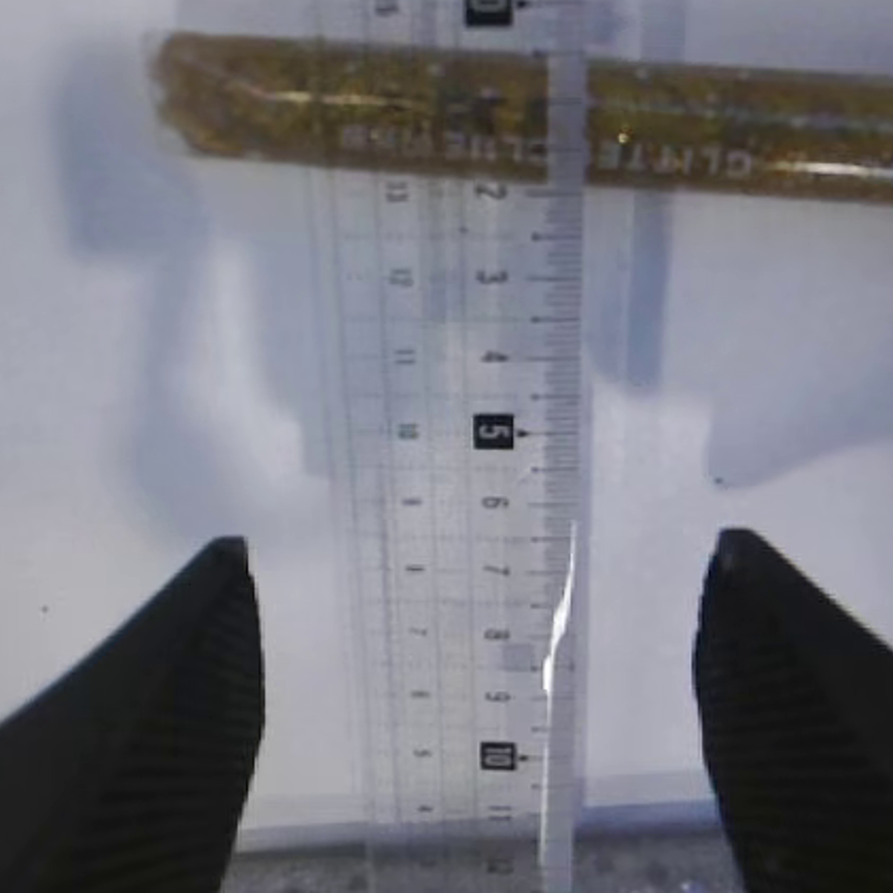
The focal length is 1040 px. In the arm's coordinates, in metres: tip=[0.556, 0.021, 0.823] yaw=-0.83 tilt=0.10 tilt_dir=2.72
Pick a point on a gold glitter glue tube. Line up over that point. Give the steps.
Gold glitter glue tube: at (586, 121)
Going straight down, the gripper lands at: (483, 470)
Error right in the image: about 0.011 m
Error up in the image: about 0.047 m
Image right, in the arm's axes = (cos(yaw), sin(yaw)) = (cos(-0.83), sin(-0.83)) = (0.675, -0.738)
Image up, in the arm's axes = (-sin(yaw), cos(yaw)) = (0.738, 0.675)
Move = error right * image right + error up * image up = 0.011 * (0.675, -0.738) + 0.047 * (0.738, 0.675) = (0.042, 0.024) m
Goal = tip + move = (0.556, 0.021) + (0.042, 0.024) = (0.598, 0.045) m
Distance to move = sqrt(0.042^2 + 0.024^2) = 0.048 m
Lined up before moving (within 0.02 m)? 0.048 >= 0.02, so no
